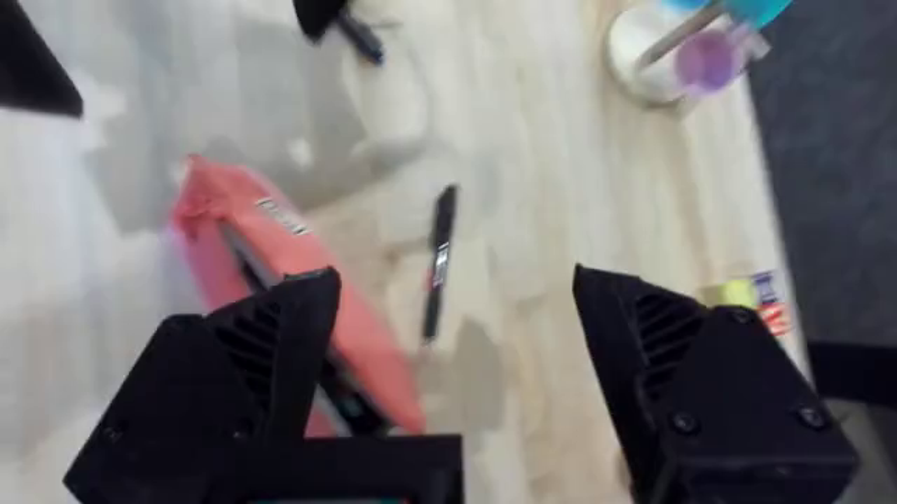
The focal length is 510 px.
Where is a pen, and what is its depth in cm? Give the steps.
Pixel: (446, 203)
Edges: (426, 342), (448, 187)
Apparent span = √((448 - 426)² + (342 - 187)²) = 157 px
True span ≈ 12.7 cm
Distance from the camera = focal length · true span / apparent span = 510 · 12.7 / 157 = 41.3 cm
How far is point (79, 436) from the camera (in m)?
0.340
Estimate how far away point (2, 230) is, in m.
0.341
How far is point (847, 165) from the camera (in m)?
1.780
